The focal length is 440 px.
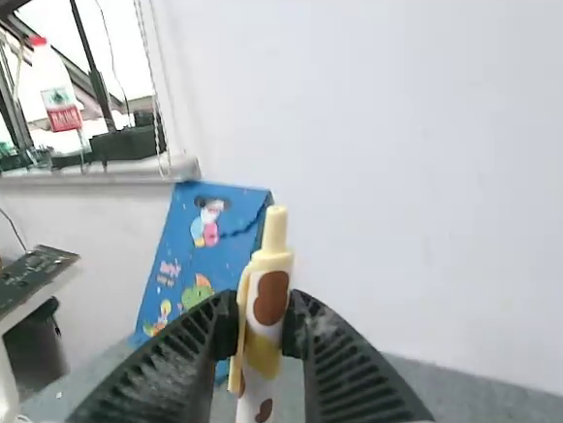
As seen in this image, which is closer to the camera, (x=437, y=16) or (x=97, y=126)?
(x=437, y=16)

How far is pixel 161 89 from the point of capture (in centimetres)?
64.7

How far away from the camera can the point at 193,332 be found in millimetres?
108

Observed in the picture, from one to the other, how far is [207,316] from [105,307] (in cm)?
95.6

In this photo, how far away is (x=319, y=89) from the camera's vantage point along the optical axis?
515 millimetres

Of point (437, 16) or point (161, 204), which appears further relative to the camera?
point (161, 204)

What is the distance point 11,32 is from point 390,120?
1162 mm

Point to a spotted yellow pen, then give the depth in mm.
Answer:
(272, 241), 117 mm

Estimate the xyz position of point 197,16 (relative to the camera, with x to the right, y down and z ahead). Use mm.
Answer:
(-110, -255, 580)

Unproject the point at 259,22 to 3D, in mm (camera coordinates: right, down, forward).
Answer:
(-27, -226, 531)

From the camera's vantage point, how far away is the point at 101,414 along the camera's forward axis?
0.08 metres

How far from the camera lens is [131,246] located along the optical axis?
2.750 ft

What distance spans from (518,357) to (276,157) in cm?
37.4

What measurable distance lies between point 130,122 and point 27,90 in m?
0.63

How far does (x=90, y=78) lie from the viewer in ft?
2.88

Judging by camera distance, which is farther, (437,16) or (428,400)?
(428,400)

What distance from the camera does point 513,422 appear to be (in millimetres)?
425

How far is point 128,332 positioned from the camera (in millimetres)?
955
